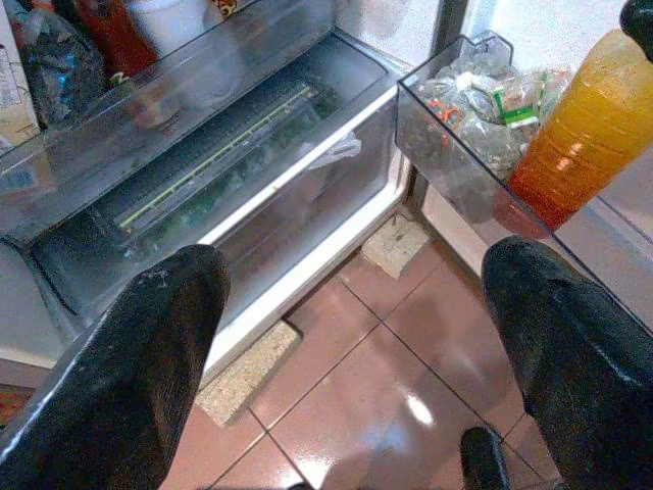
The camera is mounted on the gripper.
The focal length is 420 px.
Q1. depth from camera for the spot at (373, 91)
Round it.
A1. 50 cm.

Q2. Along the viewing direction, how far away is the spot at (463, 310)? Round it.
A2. 77 cm.

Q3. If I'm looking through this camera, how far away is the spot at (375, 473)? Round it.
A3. 69 cm.

